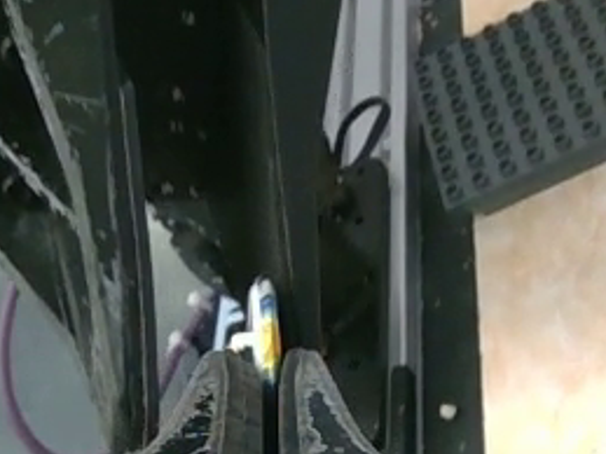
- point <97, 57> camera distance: 16 centimeters
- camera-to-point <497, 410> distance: 49 centimeters
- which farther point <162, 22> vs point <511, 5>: Point <511, 5>
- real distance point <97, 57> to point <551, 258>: 40 centimeters
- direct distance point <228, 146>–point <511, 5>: 51 centimeters
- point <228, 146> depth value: 20 centimeters
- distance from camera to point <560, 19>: 60 centimeters
